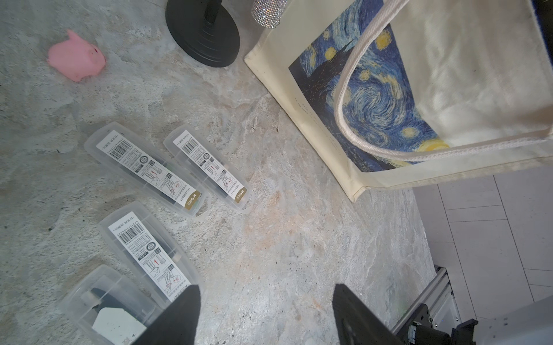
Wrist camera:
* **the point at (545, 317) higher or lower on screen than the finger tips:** lower
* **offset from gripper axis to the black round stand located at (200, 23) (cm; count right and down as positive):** [-10.1, -15.5]
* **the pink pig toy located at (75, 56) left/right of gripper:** left
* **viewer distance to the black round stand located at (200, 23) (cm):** 28.8
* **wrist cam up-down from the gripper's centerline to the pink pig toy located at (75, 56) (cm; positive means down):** -10.6
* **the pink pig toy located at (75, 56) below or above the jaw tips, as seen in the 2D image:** above
